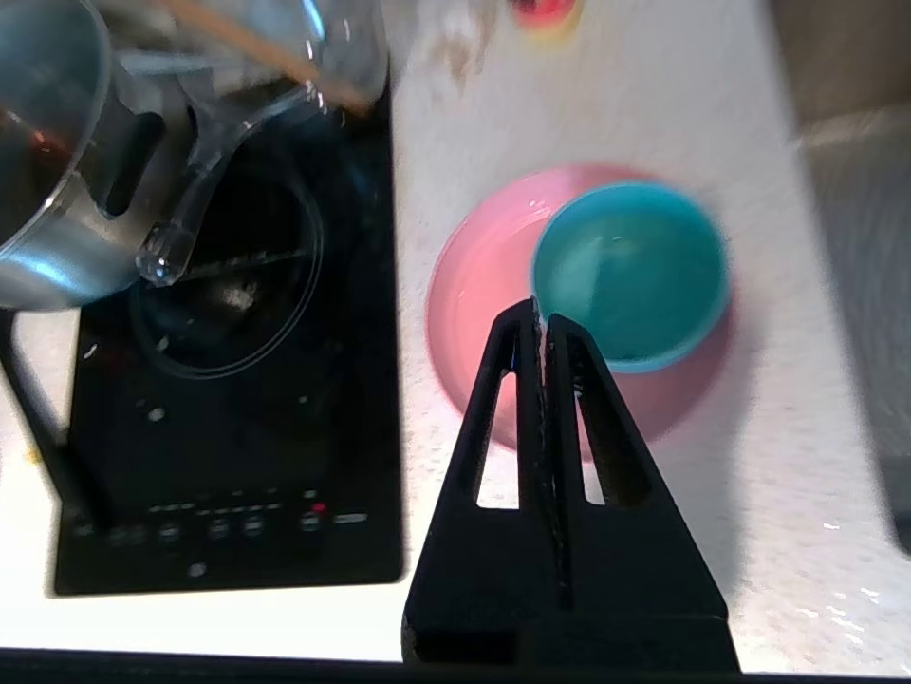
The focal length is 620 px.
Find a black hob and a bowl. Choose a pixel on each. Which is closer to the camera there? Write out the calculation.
Black hob: at (227, 399), depth ≈ 47.4 cm
Bowl: at (630, 275), depth ≈ 39.5 cm
Depths: 39.5 < 47.4
Answer: bowl
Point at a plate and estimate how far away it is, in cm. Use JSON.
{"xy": [474, 314], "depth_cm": 43.1}
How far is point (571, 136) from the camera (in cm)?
45.1
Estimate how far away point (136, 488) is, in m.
0.477
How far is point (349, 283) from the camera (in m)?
0.469
